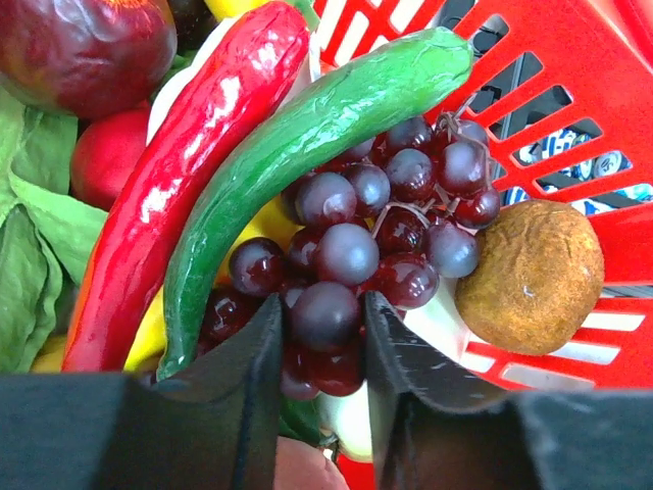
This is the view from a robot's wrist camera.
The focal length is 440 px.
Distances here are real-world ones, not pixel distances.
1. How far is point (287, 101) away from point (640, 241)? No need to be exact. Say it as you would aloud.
Fourteen centimetres.
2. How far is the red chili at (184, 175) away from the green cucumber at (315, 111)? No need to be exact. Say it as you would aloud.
Five centimetres.
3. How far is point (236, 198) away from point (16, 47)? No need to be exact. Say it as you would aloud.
Eleven centimetres.
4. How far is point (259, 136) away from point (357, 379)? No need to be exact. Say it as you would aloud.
Eight centimetres.
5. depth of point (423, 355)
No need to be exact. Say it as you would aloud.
Nine centimetres.
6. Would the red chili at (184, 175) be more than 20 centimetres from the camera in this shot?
No.
